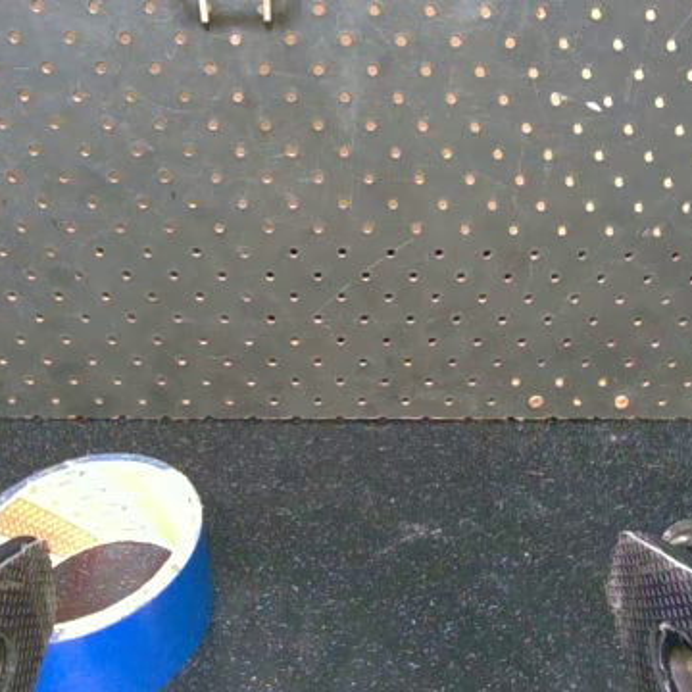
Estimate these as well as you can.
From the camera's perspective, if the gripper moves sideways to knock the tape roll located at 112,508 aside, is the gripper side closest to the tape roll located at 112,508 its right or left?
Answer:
left
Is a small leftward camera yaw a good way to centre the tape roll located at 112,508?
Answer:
yes
